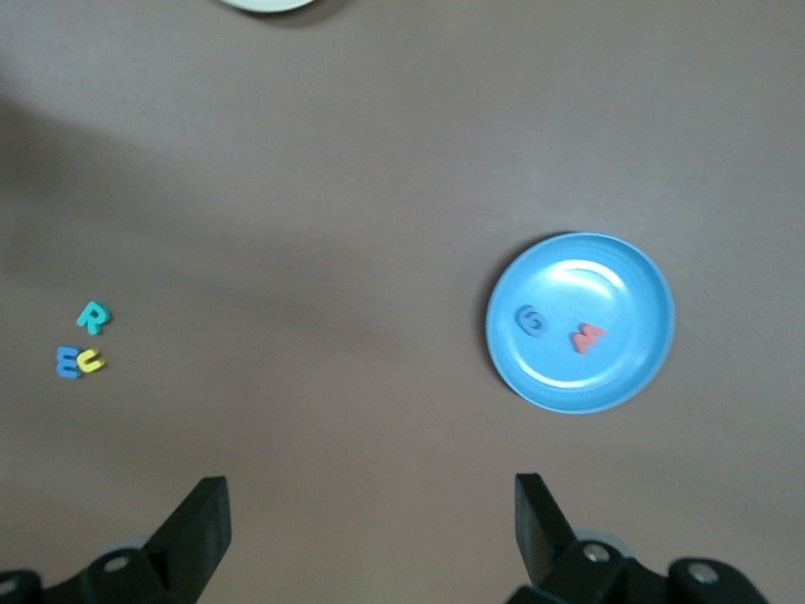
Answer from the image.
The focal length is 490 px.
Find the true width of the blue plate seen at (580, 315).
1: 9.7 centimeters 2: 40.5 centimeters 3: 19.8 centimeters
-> 3
